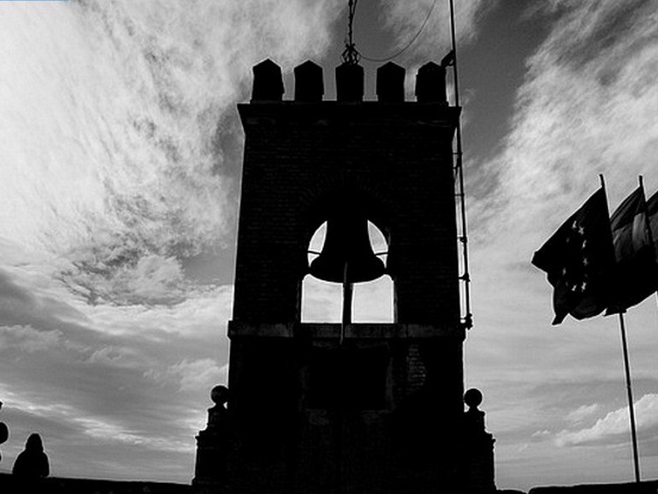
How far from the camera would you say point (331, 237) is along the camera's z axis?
9.31 meters

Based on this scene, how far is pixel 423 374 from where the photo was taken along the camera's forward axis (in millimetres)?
8079

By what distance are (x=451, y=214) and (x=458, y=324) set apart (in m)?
1.70

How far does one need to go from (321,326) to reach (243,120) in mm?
3483

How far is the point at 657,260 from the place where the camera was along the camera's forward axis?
11.7 meters

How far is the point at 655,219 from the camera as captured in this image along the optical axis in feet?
38.7

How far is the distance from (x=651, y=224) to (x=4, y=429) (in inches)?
452

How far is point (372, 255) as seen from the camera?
9.25 metres

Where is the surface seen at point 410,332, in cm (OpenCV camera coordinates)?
(111, 116, 825)

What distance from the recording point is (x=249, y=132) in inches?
373

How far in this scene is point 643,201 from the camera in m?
12.3

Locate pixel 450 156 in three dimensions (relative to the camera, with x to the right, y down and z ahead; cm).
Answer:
(188, -139, 938)

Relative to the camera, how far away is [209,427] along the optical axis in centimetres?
776

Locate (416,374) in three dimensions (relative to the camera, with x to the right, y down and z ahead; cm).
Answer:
(117, 170, 808)

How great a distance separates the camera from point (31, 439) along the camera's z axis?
23.2 ft
